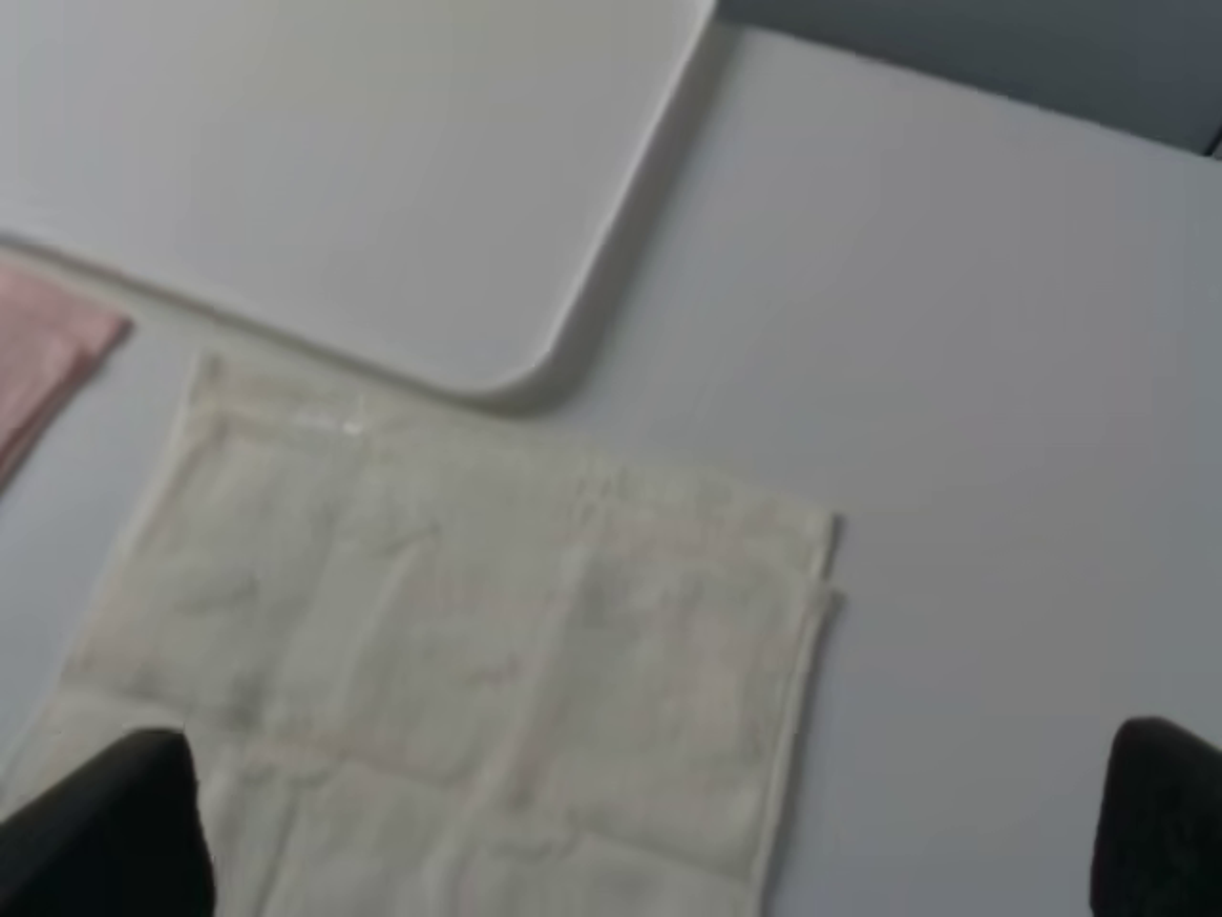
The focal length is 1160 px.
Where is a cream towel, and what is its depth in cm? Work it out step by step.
Position in the image: (478, 671)
Opposite edges: (93, 609), (790, 765)
Size in pixels = √((790 − 93)² + (765 − 609)²) = 714 px
Real size ≈ 24.9 cm
Depth = focal length × real size / size in pixels = 1160 × 24.9 / 714 = 40.5 cm
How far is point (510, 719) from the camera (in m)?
0.405
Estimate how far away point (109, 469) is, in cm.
43.4
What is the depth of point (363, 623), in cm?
41.5
